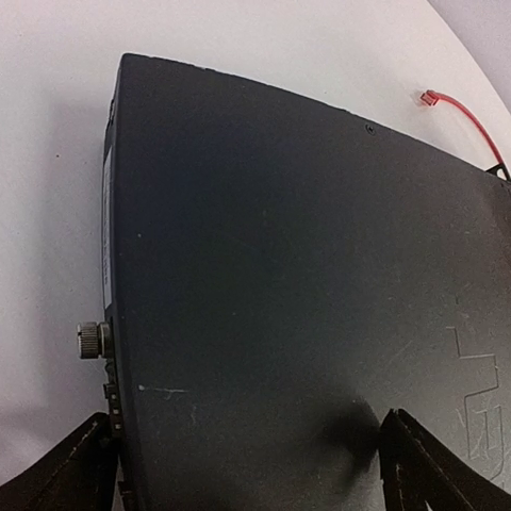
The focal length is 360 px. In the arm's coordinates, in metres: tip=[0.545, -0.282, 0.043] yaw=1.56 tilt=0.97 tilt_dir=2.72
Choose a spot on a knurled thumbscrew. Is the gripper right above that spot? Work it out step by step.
Knurled thumbscrew: at (91, 339)
Going straight down, the gripper lands at: (248, 436)
Offset right in the picture ≈ -0.044 m
Offset up in the picture ≈ 0.025 m
Picture right, in the arm's axes = (cos(yaw), sin(yaw)) = (cos(1.56), sin(1.56)) = (0.011, 1.000)
Picture up, in the arm's axes = (-sin(yaw), cos(yaw)) = (-1.000, 0.011)
Move = offset right × picture right + offset up × picture up = -0.044 × (0.011, 1.000) + 0.025 × (-1.000, 0.011) = (-0.025, -0.044) m
Goal = tip + move = (0.545, -0.282) + (-0.025, -0.044) = (0.520, -0.326) m
Length of the move = √((-0.025)² + (-0.044)²) = 0.051 m
Lined up (within 0.02 m)? 0.051 ≥ 0.02, so no
